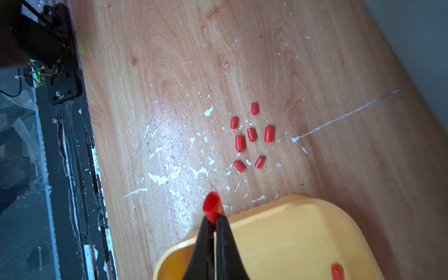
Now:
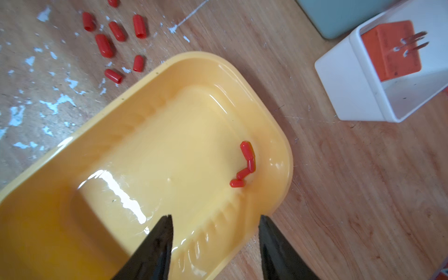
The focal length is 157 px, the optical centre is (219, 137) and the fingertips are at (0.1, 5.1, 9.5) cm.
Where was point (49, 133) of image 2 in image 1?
[188, 190]
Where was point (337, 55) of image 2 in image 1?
out of view
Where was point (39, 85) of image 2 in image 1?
[192, 157]
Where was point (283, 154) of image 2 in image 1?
out of view
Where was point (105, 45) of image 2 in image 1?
[240, 144]
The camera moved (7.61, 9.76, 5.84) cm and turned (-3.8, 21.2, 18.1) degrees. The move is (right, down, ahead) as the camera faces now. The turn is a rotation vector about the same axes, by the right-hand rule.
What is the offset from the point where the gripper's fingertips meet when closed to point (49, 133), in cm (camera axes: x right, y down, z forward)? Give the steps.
In image 1: (188, 190)
Lens distortion: small
Corrected for the turn = (188, 190) rotated by (3.8, -21.2, -18.1) degrees = (142, 202)
Parallax in x = 142 - 49 = 93 px
Pixels from centre = 142 - 219 = -77 px
Depth = (focal length * move right - pixels from centre * move ahead) / parallax = (157 * 7.61 - (-77) * 5.84) / 93 = (1194.77 - (-449.68)) / 93 = 1644.45 / 93 = 17.7 cm
Right of the camera = (x - centre x) * depth / focal length = (49 - 219) * 17.7 / 157 = -19.2 cm
Down from the camera = (y - centre y) * depth / focal length = (133 - 137) * 17.7 / 157 = -0.5 cm
Offset = (right, down, depth) - fingertips = (-19.2, -0.5, 17.7) - (0.1, 5.1, 9.5) = (-19.3, -5.6, 8.2) cm
Between the fingers? no
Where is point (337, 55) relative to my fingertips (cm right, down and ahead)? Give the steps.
In image 1: out of view, so can't triangulate
Depth by eye ≈ 19.9 cm
Right of the camera ≈ 15.0 cm
Down from the camera ≈ -9.6 cm
Offset = (right, down, depth) - fingertips = (15.0, -9.6, 19.9) - (0.1, 5.1, 9.5) = (14.9, -14.7, 10.4) cm
Between the fingers? no
